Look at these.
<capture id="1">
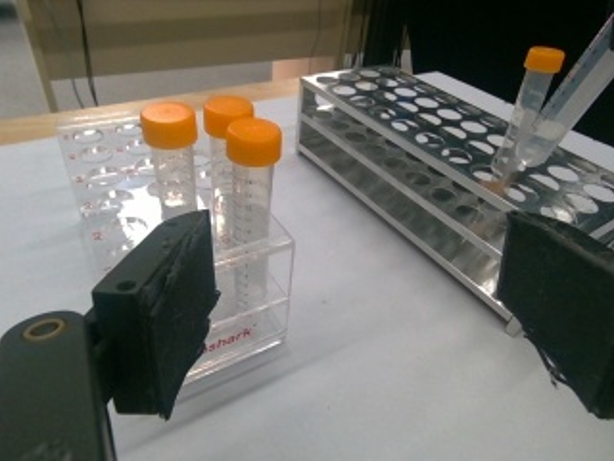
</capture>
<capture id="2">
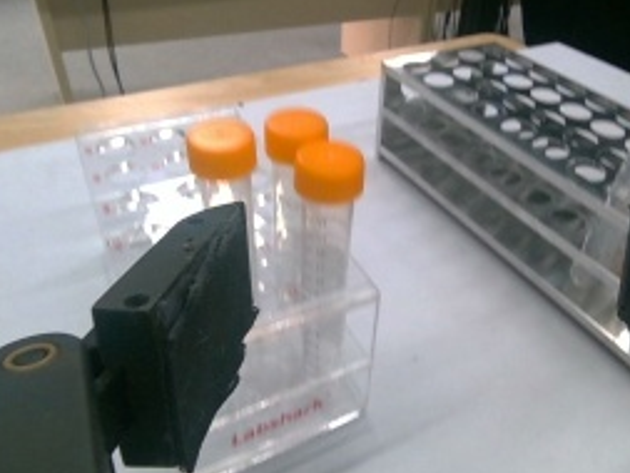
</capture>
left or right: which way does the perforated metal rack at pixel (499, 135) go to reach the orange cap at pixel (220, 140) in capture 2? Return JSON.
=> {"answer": "left"}
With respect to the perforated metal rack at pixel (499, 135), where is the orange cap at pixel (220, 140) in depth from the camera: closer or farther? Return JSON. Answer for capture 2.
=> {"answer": "closer"}
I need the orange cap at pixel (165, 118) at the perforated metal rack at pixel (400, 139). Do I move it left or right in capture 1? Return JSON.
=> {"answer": "right"}
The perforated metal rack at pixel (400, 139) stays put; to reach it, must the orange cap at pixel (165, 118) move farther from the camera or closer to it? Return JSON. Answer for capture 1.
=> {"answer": "farther"}
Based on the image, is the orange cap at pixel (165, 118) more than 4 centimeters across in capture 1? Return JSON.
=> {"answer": false}
